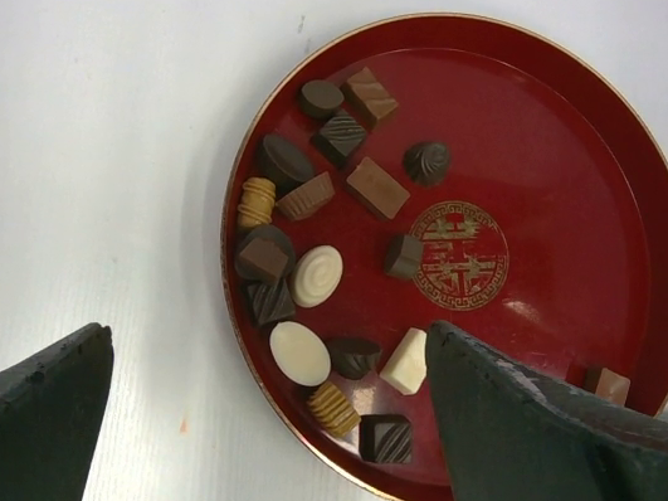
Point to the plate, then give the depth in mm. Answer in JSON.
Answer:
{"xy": [550, 188], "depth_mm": 380}

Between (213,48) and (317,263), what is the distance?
150 millimetres

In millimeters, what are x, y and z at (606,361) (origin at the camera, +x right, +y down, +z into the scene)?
(175, 72, 369)

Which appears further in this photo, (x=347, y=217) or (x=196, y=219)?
(x=347, y=217)

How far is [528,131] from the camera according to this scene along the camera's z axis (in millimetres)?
383

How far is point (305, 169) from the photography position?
317 millimetres

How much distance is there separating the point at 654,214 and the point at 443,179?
14.9 cm

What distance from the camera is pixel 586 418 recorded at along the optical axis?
8.6 cm

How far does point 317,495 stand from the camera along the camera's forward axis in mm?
309

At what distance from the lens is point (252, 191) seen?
309 millimetres

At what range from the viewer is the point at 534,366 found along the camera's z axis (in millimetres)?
355

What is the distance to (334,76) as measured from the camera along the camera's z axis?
345mm

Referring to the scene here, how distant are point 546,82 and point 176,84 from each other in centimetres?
24.9

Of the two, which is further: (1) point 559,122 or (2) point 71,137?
(1) point 559,122

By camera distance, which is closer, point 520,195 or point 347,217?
point 347,217

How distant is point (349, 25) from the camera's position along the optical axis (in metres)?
0.363

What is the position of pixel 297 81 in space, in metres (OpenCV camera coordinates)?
(-0.023, -0.100, 0.324)

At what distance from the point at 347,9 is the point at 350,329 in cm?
21.0
